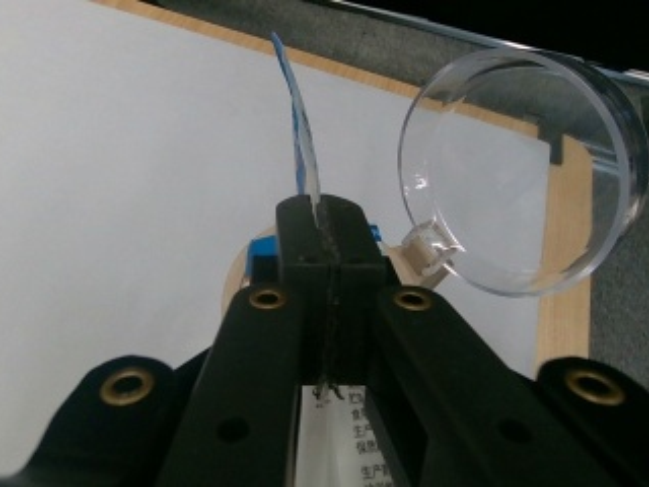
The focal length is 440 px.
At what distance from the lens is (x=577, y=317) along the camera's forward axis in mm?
303

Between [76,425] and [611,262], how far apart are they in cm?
122.9

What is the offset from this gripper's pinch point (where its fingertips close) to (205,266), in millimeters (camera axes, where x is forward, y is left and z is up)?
(166, 71, -19)

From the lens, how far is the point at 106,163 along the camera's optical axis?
0.977ft

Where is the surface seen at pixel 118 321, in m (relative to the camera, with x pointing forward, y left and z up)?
(0.250, 0.122, -0.046)

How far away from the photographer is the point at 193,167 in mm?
307

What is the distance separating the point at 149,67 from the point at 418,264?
282mm

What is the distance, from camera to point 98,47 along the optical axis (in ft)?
1.13

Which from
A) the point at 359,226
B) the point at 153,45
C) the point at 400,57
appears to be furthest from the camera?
the point at 400,57

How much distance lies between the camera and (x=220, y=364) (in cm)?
6.1

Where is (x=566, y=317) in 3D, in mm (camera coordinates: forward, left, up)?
(301, -158, -49)

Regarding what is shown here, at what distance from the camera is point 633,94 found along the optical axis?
1.29m

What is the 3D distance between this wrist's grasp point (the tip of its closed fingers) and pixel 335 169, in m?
0.22

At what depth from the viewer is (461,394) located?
0.06 m

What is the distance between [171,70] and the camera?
34.5 centimetres

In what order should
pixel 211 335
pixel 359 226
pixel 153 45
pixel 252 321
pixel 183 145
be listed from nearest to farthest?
1. pixel 252 321
2. pixel 359 226
3. pixel 211 335
4. pixel 183 145
5. pixel 153 45

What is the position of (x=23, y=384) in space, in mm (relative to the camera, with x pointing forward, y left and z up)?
(226, 165, -78)

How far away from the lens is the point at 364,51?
1227 mm

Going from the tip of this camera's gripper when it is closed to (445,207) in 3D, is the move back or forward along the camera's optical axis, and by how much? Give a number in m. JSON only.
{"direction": "forward", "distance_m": 0.065}

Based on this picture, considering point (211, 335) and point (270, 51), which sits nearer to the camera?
point (211, 335)

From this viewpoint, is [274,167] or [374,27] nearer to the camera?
[274,167]

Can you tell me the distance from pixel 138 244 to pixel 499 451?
0.866 feet

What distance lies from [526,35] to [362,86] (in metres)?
1.04

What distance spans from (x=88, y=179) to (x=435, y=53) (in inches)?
46.68

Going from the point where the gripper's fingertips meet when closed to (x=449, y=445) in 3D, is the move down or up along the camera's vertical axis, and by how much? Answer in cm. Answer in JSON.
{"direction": "down", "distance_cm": 3.0}

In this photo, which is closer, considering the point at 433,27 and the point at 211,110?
the point at 211,110

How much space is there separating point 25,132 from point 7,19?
0.13m
